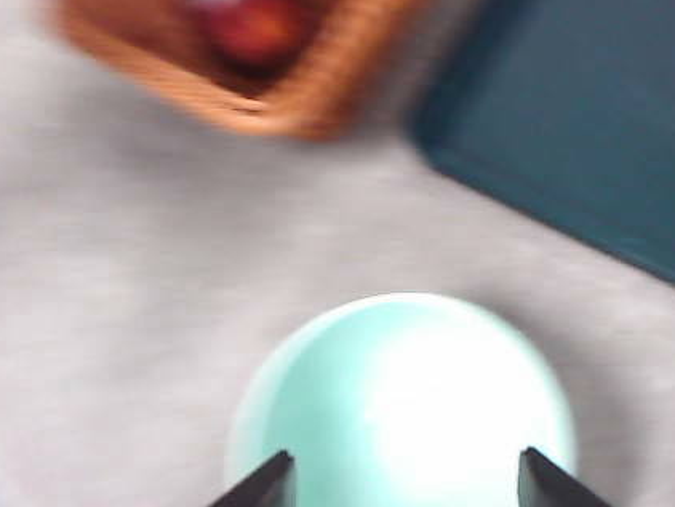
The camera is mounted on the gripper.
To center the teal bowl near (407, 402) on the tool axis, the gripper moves 0.1 centimeters right and 8.5 centimeters down.
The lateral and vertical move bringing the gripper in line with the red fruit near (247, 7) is 7.5 centimeters left and 7.8 centimeters up.
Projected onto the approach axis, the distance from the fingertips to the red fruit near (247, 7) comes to 27.1 centimeters.
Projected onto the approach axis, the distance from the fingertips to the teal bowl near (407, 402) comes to 17.6 centimeters.
